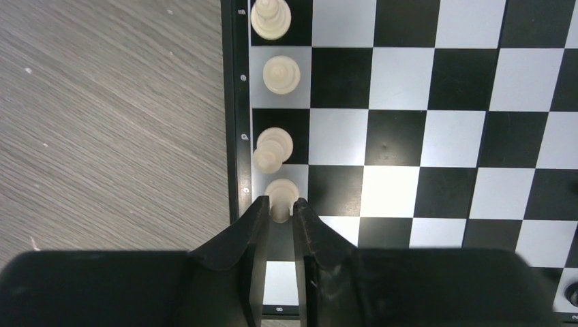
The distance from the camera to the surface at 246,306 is 0.066 m.
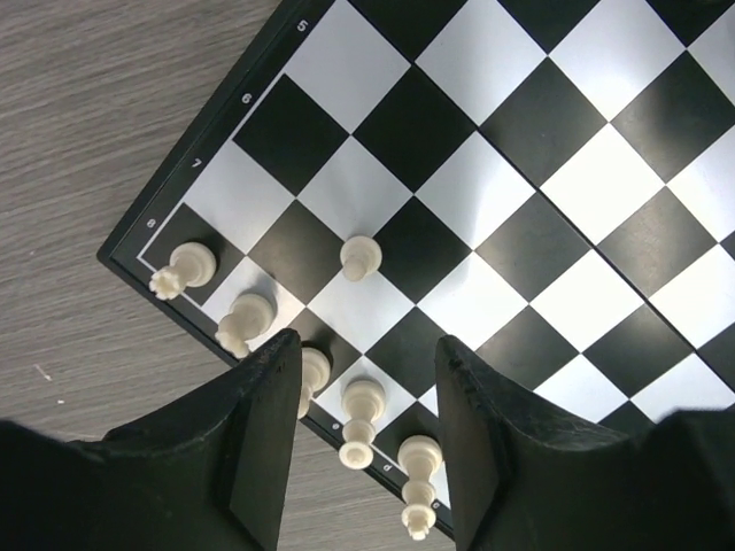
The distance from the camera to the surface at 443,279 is 0.195 m.
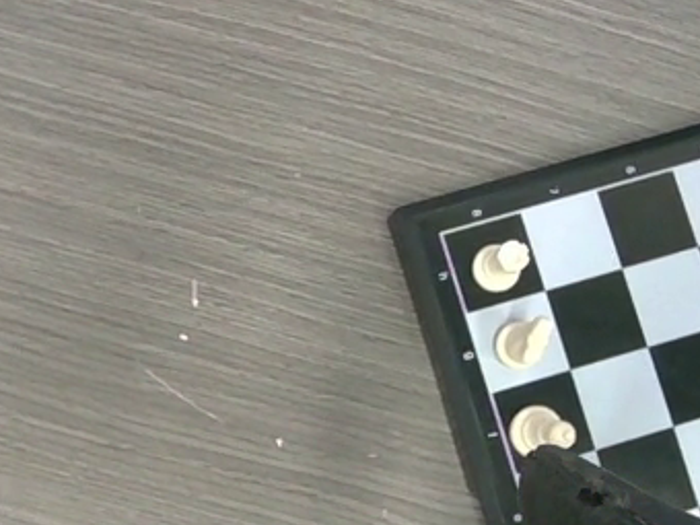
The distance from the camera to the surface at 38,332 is 0.340 m.
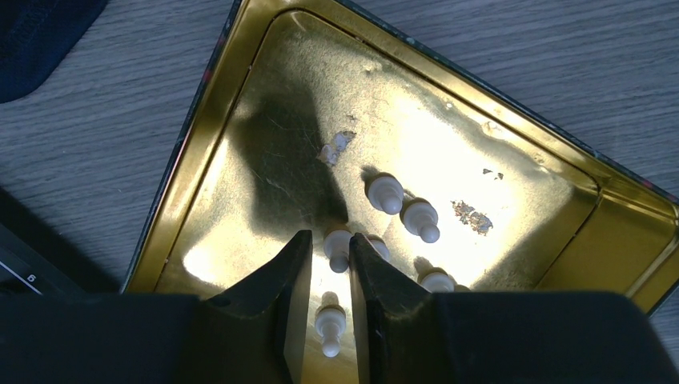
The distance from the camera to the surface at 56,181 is 0.160 m.
